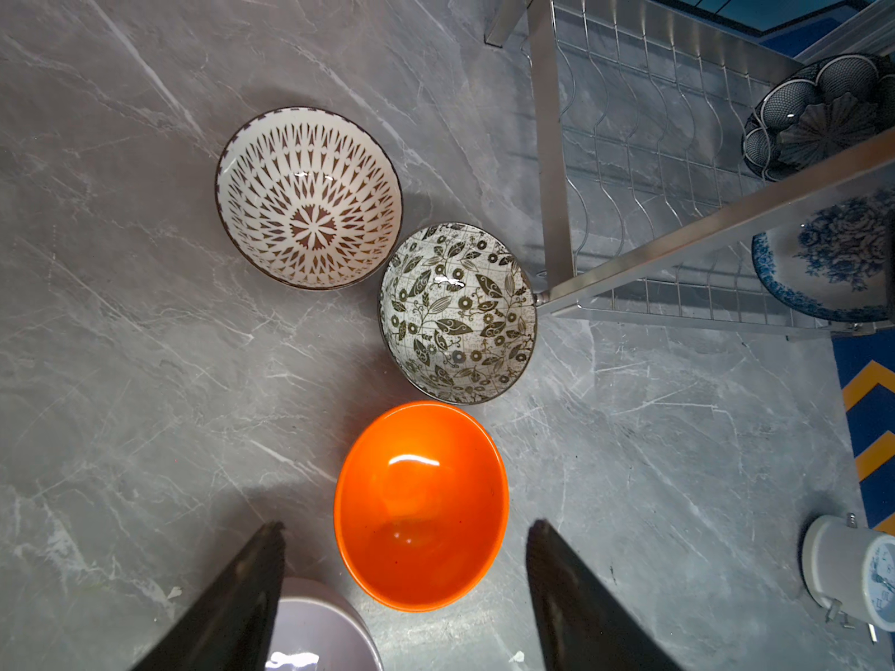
[request] What is the separation between the fingertips and the glossy orange bowl seen at [420, 505]?
[reply] roughly 18.2 centimetres
[request] Distance, please: fingertips to the lattice-patterned bowl seen at [308, 197].
[reply] 24.1 centimetres from the fingertips.
[request] How far apart sideways are the gripper tips and the leaf-patterned bowl seen at [457, 313], and in what direction?
[reply] Close to 4.0 centimetres to the right.
[request] How far does the hand have to reach forward to get level with the leaf-patterned bowl seen at [457, 313]?
[reply] 21.3 centimetres.
